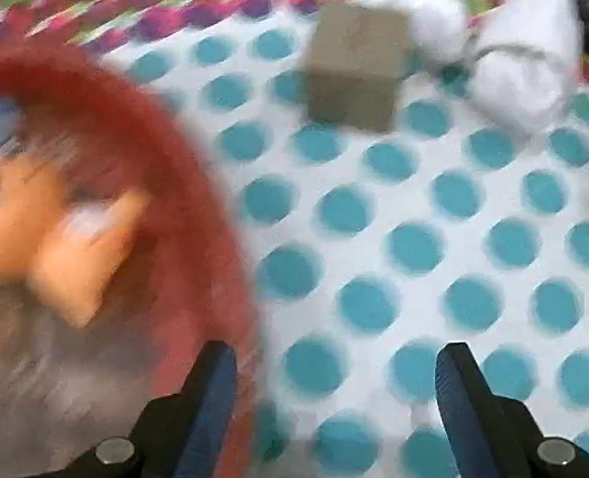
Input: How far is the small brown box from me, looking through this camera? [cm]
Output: 20.4
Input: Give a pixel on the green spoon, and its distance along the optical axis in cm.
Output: Not visible.
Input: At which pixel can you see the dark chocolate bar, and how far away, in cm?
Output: Not visible.
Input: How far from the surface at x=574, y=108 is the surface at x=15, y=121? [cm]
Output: 29.8
